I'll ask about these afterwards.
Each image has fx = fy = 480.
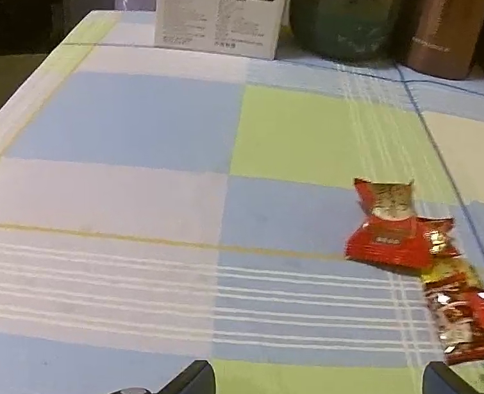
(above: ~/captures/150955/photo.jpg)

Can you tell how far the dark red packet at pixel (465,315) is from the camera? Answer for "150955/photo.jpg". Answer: The dark red packet at pixel (465,315) has a depth from the camera of 22.9 cm.
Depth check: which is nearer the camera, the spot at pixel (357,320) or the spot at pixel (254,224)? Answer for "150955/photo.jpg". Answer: Between the spot at pixel (357,320) and the spot at pixel (254,224), the one more in the foreground is the spot at pixel (357,320).
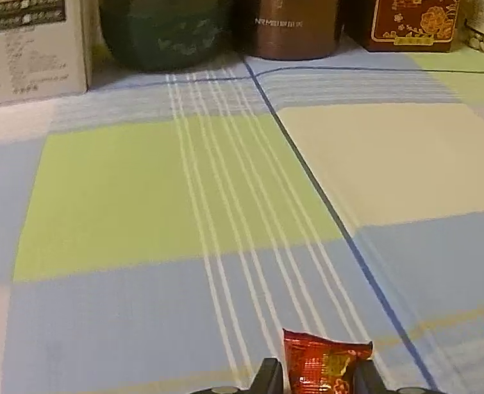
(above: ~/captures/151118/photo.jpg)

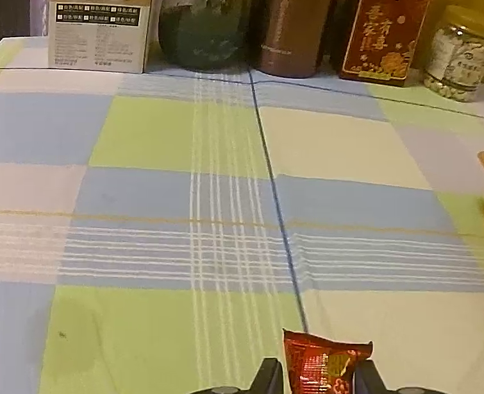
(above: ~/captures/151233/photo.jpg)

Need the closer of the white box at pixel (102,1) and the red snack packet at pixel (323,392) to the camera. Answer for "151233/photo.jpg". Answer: Out of the white box at pixel (102,1) and the red snack packet at pixel (323,392), closest to the camera is the red snack packet.
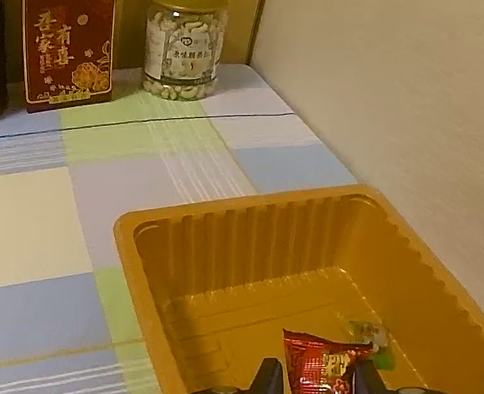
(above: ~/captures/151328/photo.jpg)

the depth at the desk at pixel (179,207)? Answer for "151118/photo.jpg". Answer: The camera sees the desk at pixel (179,207) at a depth of 26.7 cm.
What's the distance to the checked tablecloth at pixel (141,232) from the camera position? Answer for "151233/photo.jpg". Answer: The checked tablecloth at pixel (141,232) sits 37.4 cm from the camera.
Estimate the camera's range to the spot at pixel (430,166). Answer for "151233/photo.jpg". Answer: Judging by eye, the spot at pixel (430,166) is 52.0 cm from the camera.
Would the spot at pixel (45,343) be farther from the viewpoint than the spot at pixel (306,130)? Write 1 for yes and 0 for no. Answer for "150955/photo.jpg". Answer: 0
